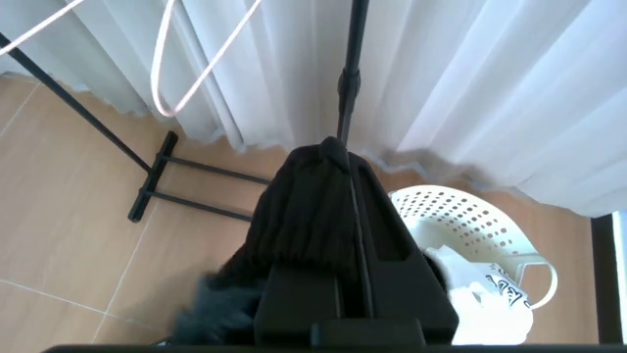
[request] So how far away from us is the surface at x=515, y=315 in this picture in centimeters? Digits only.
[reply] 75.5
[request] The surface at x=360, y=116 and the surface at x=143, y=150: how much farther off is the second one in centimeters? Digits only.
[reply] 32.3
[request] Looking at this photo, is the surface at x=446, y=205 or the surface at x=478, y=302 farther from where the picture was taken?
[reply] surface at x=446, y=205
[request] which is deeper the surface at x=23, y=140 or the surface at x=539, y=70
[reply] surface at x=23, y=140
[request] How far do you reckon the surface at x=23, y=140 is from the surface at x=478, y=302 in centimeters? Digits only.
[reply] 187.2
